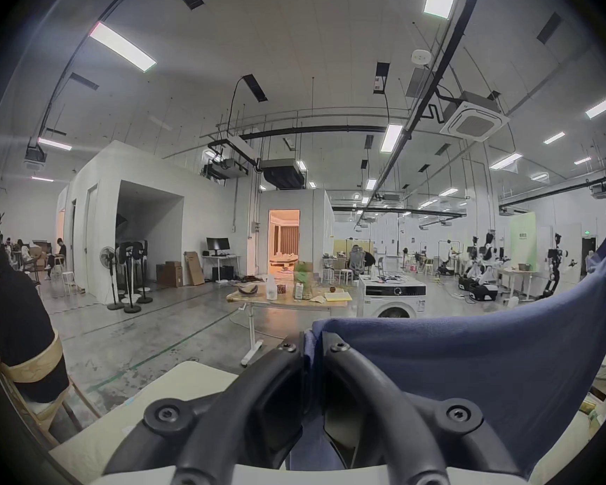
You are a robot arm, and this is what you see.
Q1. In the actual world, the point at (294, 106) is how far from the point at (343, 85) (m)?
A1. 1.66 meters.

Q2. Give me the depth of the point at (261, 194). [m]
A2. 7.07 meters.

Q3. Find the distance between the point at (294, 106) and the camera. [m]
A3. 5.11 meters.

Q4. Could you tell me how far apart the point at (464, 156) and the point at (482, 228) really are (m)?
A4. 2.73 meters.

Q5. From where the camera stands, is the point at (289, 82) or the point at (464, 156) closer?
A5. The point at (289, 82).

Q6. Give the depth of the point at (343, 85) relative to the camera. [m]
A6. 4.08 meters.

